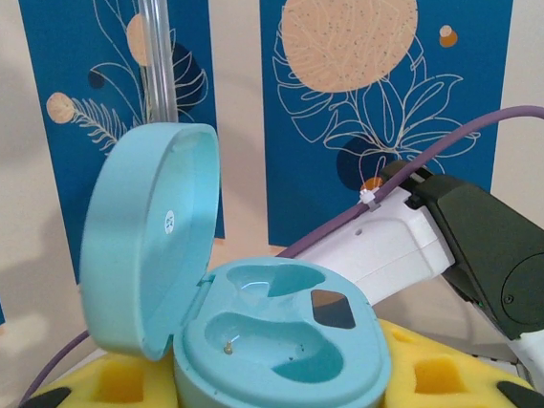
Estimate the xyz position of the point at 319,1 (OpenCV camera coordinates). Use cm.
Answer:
(8.5, -35.9, 66.1)

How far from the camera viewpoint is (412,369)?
6.7 cm

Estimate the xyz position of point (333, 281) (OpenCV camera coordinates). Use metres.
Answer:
(0.015, 0.019, 0.091)

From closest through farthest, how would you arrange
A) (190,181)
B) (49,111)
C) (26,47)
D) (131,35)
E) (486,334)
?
(190,181) → (26,47) → (49,111) → (486,334) → (131,35)

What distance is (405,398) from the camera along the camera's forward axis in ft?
0.194

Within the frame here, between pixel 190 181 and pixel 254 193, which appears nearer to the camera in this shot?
pixel 190 181

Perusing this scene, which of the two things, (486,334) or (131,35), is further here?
(131,35)

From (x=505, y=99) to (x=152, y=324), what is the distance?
2.203 feet

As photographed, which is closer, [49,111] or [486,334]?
[49,111]

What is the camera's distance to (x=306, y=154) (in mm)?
742

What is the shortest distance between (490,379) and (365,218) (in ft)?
0.607

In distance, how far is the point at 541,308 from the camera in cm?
23.1

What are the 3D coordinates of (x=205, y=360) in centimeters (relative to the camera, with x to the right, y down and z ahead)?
(-1.1, 2.5, 6.1)

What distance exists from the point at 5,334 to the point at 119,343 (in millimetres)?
658

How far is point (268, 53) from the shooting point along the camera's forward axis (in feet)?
2.370

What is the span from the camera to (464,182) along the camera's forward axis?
21.2cm

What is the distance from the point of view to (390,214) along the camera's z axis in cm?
23.5

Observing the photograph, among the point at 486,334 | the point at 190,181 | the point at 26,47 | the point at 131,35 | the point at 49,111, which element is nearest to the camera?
the point at 190,181

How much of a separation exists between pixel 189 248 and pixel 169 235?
1.0 cm

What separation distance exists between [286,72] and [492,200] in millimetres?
573

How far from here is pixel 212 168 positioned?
9.6cm

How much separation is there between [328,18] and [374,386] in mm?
706

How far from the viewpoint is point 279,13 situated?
694 mm
